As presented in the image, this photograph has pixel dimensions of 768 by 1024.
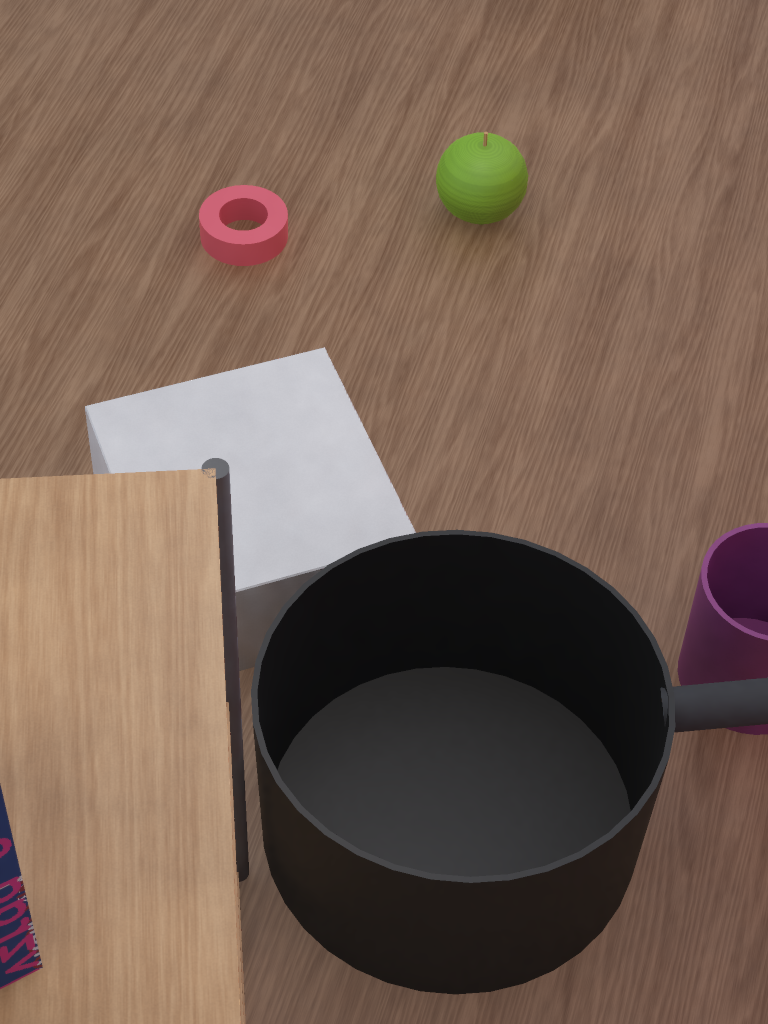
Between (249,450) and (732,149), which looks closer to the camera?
(249,450)

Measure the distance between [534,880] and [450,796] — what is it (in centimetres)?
15.3

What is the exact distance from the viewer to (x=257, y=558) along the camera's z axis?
1.01m

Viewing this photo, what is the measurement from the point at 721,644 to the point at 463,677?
144 millimetres

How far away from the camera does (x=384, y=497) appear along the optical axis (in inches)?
41.08

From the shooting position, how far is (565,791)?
100.8 centimetres

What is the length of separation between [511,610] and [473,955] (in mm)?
190

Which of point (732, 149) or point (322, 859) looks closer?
point (322, 859)

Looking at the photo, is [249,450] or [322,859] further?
[249,450]

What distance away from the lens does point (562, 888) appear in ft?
2.87

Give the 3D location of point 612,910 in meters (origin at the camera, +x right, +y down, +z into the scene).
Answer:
(0.113, 0.197, 0.955)

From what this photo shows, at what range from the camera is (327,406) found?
1085mm

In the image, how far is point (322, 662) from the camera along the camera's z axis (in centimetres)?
100.6

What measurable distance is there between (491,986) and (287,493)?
283 millimetres

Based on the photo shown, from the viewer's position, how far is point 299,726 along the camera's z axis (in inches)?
40.27

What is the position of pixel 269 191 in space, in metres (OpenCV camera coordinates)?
(-0.076, -0.212, 1.280)

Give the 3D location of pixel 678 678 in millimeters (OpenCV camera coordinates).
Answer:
(162, 91, 1061)

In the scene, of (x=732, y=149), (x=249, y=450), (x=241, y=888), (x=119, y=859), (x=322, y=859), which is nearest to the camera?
(x=119, y=859)

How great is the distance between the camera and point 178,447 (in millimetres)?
1062

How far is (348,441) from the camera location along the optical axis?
1069 mm

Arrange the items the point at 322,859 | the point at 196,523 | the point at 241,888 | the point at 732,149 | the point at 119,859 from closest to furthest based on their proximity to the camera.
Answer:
the point at 119,859
the point at 196,523
the point at 322,859
the point at 241,888
the point at 732,149

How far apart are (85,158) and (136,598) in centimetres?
69.5

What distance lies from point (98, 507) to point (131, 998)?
200 millimetres
